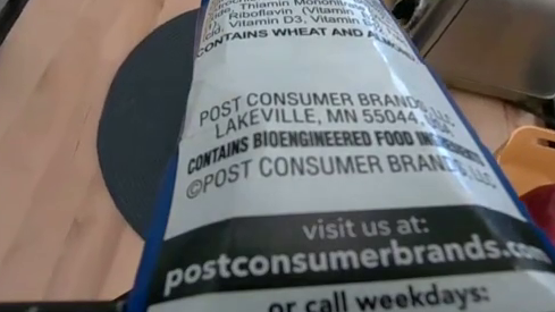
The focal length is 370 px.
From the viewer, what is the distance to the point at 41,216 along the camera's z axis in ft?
1.176

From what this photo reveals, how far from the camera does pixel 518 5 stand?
39.9 cm

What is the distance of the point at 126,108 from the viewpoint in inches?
16.52

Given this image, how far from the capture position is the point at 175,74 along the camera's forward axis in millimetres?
450

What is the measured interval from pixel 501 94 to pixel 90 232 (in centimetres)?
55.4

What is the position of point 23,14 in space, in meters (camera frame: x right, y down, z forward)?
(-0.303, -0.170, 0.450)

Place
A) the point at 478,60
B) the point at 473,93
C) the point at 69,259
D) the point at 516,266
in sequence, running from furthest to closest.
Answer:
the point at 473,93, the point at 478,60, the point at 69,259, the point at 516,266

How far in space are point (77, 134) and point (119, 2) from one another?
0.195 m

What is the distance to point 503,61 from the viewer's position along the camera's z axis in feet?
1.540

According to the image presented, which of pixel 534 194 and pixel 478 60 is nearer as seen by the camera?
pixel 534 194

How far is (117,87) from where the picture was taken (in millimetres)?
429

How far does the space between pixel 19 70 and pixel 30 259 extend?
21.3 cm

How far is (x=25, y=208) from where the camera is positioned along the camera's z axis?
1.176 feet

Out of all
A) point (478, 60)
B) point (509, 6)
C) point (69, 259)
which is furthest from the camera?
point (478, 60)

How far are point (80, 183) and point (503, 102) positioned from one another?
22.43 inches

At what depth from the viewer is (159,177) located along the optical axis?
392 mm

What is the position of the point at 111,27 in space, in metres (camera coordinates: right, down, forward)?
(-0.205, -0.159, 0.465)

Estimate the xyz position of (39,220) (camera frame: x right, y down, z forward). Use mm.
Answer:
(-228, 62, 356)

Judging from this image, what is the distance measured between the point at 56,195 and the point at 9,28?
0.726 feet

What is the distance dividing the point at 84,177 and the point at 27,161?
0.190 feet

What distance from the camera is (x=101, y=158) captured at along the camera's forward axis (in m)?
0.388

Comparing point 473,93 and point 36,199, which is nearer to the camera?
point 36,199

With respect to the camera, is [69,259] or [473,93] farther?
[473,93]
